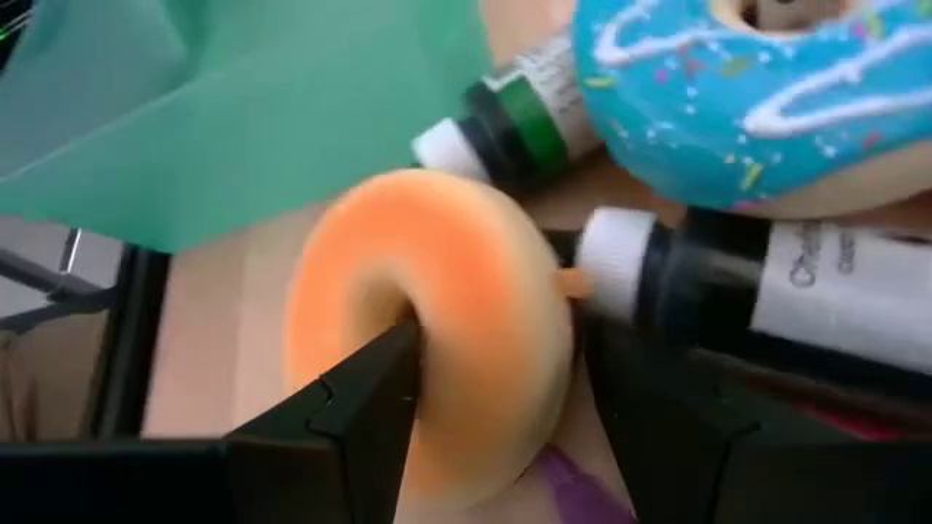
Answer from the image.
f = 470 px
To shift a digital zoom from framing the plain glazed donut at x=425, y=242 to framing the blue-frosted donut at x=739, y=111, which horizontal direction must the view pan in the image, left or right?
Right

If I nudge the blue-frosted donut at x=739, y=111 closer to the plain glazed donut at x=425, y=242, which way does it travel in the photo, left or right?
Left

